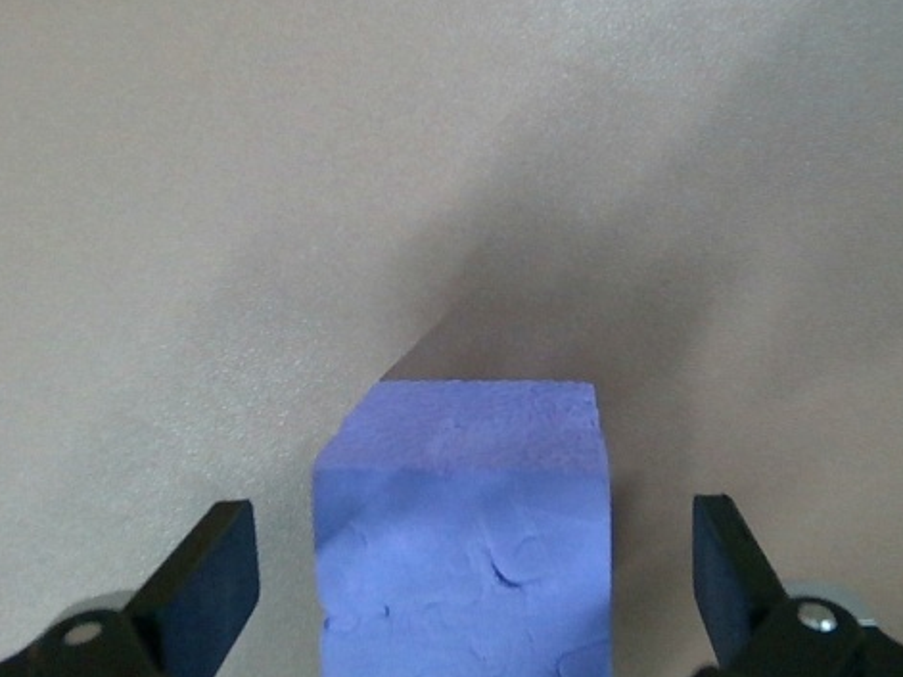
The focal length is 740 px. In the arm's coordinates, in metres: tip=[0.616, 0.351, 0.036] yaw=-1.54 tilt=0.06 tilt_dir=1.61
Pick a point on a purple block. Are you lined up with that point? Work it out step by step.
Purple block: at (463, 553)
Where the gripper would land: (476, 507)
Gap right in the picture ≈ -0.001 m
Gap up in the picture ≈ -0.003 m
Picture right, in the arm's axes = (cos(yaw), sin(yaw)) = (cos(-1.54), sin(-1.54)) = (0.031, -1.000)
Picture up, in the arm's axes = (-sin(yaw), cos(yaw)) = (1.000, 0.031)
Move = gap right * picture right + gap up * picture up = -0.001 * (0.031, -1.000) + (-0.003) * (1.000, 0.031) = (-0.003, 0.001) m
Goal = tip + move = (0.616, 0.351) + (-0.003, 0.001) = (0.613, 0.352) m
Length of the move = sqrt((-0.003)^2 + 0.001^2) = 0.003 m
Lined up (within 0.02 m)? 0.003 < 0.02, so yes
